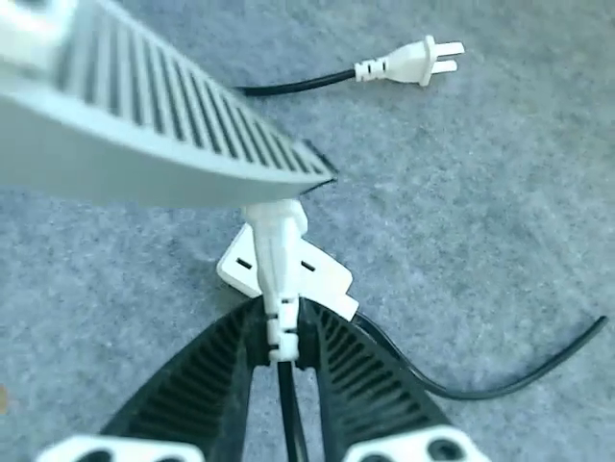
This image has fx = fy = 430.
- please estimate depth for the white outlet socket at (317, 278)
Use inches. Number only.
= 6.7
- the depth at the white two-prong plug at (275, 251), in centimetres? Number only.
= 11.2
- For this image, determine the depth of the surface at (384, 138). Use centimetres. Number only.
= 20.6
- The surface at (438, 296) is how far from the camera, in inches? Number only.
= 7.3
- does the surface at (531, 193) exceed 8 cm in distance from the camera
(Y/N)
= Y
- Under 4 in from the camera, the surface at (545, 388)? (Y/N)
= N
